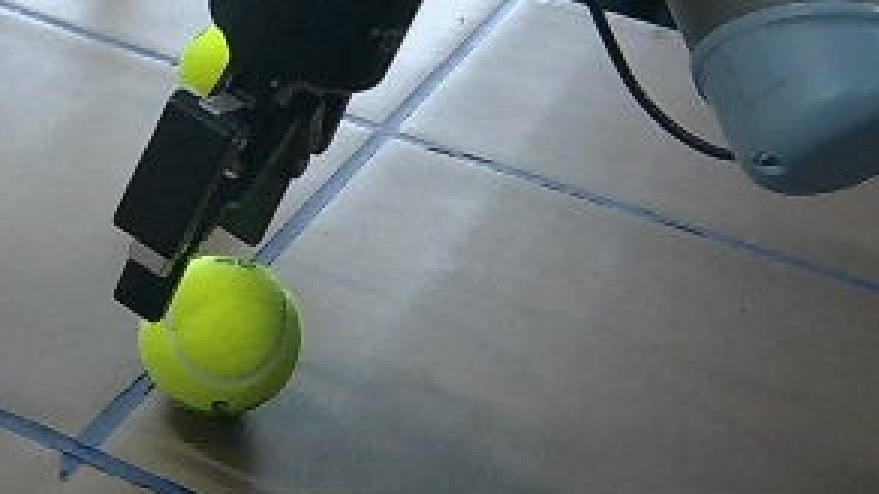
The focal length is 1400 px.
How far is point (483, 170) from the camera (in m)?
0.872
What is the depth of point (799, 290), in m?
0.798
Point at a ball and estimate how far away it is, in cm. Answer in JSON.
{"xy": [227, 347], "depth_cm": 56.1}
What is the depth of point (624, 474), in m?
0.606
